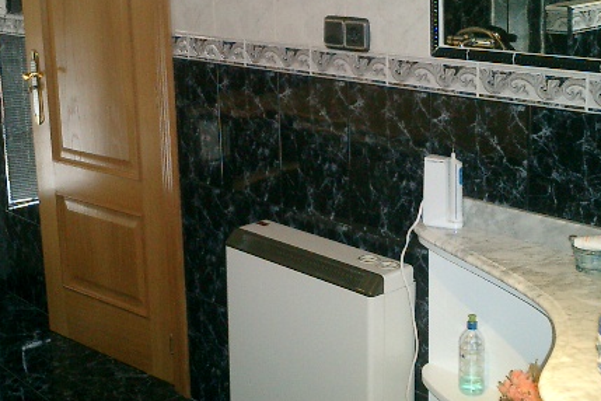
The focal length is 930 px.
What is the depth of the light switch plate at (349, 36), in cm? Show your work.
Edge pixels: (323, 34), (370, 34)
True size ≈ 11.6 cm
Apparent size = 370 − 323 = 47 px
Depth = focal length × true size ÷ apparent size = 930 × 11.6 ÷ 47 = 229.5 cm
